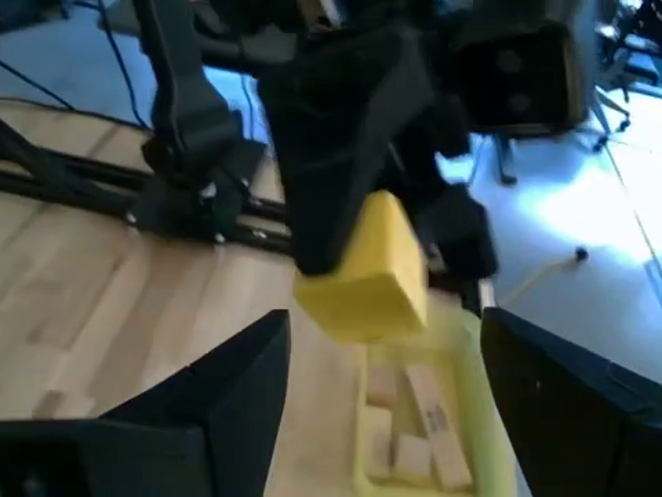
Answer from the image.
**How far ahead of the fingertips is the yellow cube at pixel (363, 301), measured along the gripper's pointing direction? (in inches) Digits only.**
0.6

